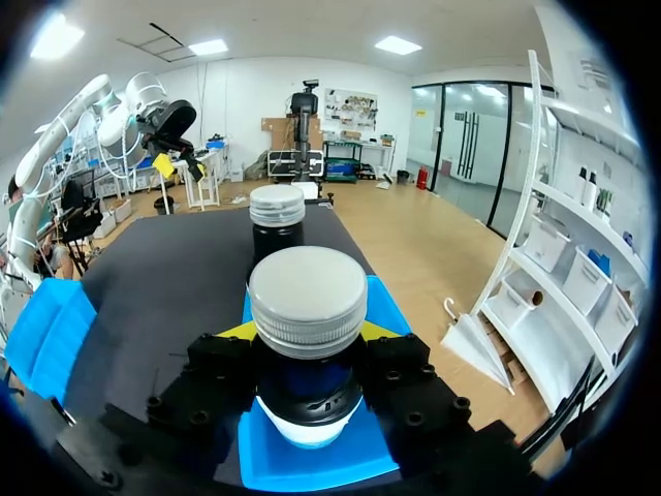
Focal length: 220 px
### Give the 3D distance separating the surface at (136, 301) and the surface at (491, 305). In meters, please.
1.646 m.

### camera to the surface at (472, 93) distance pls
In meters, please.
2.273 m.

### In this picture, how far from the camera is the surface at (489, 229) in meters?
2.487 m.

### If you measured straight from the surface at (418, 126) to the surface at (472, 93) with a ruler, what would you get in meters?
1.624 m.

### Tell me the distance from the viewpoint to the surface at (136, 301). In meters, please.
0.280 m.

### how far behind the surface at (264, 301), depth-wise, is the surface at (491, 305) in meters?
0.963 m.

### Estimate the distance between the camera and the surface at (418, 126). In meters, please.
3.850 m.

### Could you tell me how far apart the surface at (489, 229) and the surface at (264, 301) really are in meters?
3.499 m.

